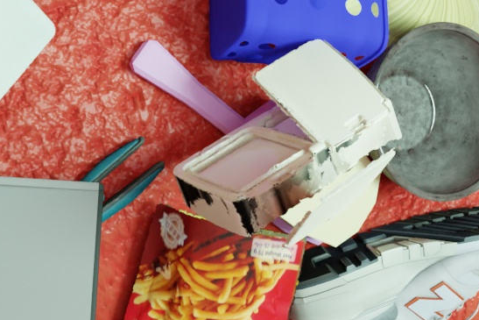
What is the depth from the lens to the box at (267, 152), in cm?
52.0
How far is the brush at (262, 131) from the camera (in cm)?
63.4
